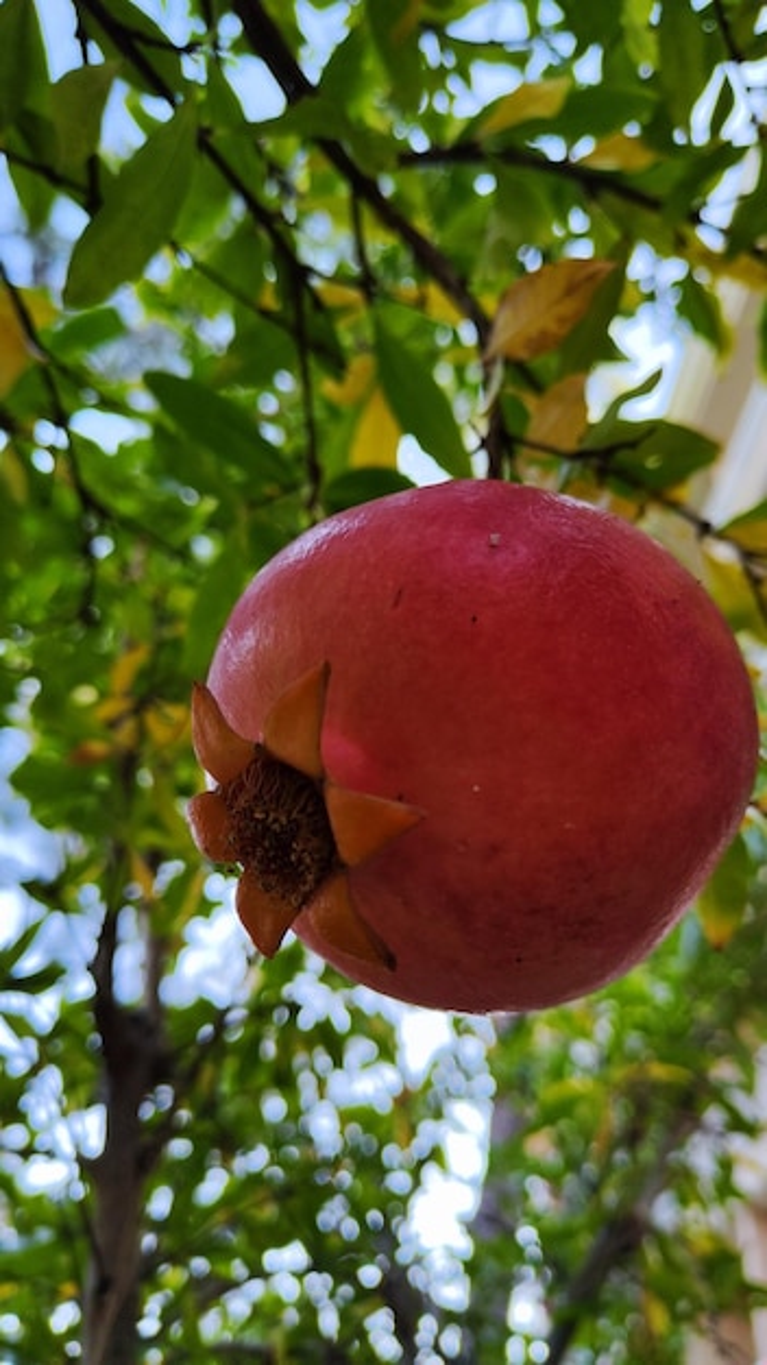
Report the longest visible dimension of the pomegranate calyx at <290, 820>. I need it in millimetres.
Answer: 48 mm
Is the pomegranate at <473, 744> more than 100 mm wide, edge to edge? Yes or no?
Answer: No
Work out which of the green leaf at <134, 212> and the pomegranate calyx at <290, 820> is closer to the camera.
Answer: The pomegranate calyx
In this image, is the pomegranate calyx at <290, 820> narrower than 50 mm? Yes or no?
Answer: Yes
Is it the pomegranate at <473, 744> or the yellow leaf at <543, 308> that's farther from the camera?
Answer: The yellow leaf
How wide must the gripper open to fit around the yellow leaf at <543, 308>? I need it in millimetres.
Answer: 15 mm
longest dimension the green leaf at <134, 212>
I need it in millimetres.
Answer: 48 mm
